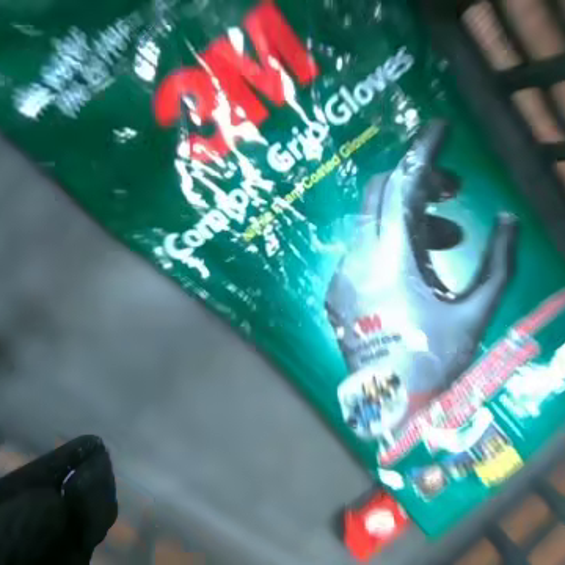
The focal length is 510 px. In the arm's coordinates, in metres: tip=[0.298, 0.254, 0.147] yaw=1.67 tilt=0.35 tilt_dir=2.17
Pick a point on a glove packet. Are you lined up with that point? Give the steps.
Glove packet: at (324, 250)
Spot straight below the gripper: (260, 279)
Offset right in the image ≈ 0.026 m
Offset up in the image ≈ 0.011 m
Image right, in the arm's axes = (cos(yaw), sin(yaw)) = (cos(1.67), sin(1.67)) = (-0.099, 0.995)
Image up, in the arm's axes = (-sin(yaw), cos(yaw)) = (-0.995, -0.099)
Move = offset right × image right + offset up × image up = 0.026 × (-0.099, 0.995) + 0.011 × (-0.995, -0.099) = (-0.014, 0.025) m
Target = tip + move = (0.298, 0.254) + (-0.014, 0.025) = (0.284, 0.279) m
Length of the move = √((-0.014)² + 0.025²) = 0.029 m
Lined up (within 0.02 m)? 0.029 ≥ 0.02, so no
